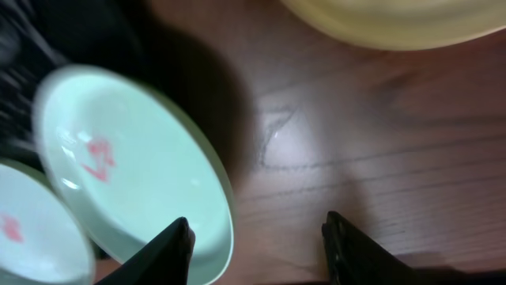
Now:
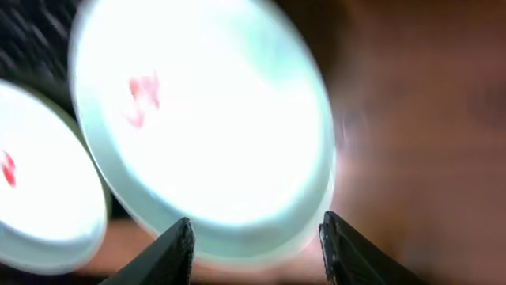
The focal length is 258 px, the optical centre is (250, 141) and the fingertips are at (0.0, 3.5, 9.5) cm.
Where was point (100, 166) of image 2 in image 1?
[79, 215]
